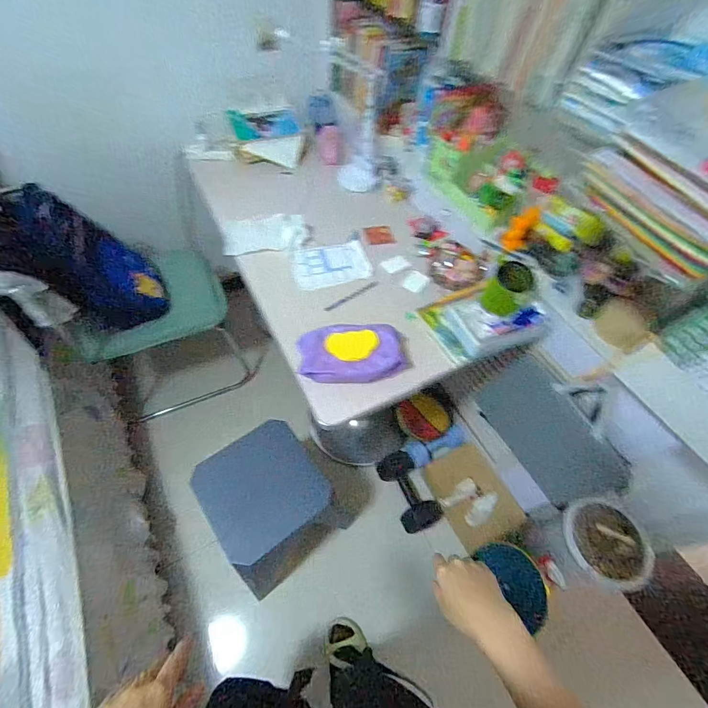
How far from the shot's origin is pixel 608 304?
761mm

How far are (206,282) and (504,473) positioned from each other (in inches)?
52.65

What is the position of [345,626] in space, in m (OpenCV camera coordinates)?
(-0.027, 0.846, 1.134)

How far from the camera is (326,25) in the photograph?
121.5 centimetres

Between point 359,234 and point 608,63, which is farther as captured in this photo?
point 359,234

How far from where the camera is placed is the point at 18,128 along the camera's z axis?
39.48 inches

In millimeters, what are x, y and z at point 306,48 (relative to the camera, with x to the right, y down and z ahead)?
(-162, -1039, 1244)

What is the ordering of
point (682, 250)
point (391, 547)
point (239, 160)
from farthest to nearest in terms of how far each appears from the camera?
point (391, 547) > point (239, 160) > point (682, 250)

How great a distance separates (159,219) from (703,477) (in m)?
1.799

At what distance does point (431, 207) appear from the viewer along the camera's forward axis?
1111mm

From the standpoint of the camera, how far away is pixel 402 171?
1.156 m

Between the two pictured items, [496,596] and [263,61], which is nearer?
[496,596]

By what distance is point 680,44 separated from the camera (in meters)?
0.561

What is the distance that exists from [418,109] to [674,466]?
121.4 cm

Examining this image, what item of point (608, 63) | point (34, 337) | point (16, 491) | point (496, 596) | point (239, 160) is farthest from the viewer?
point (239, 160)

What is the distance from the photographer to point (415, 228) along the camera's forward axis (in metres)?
1.093

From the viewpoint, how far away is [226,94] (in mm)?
1252

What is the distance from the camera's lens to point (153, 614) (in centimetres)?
100.2

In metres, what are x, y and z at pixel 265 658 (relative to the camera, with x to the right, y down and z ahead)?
(-0.288, 0.994, 1.194)

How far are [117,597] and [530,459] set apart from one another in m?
1.146

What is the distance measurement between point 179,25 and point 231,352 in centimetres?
109.0

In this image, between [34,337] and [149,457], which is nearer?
[34,337]

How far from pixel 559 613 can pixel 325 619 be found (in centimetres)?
74.6
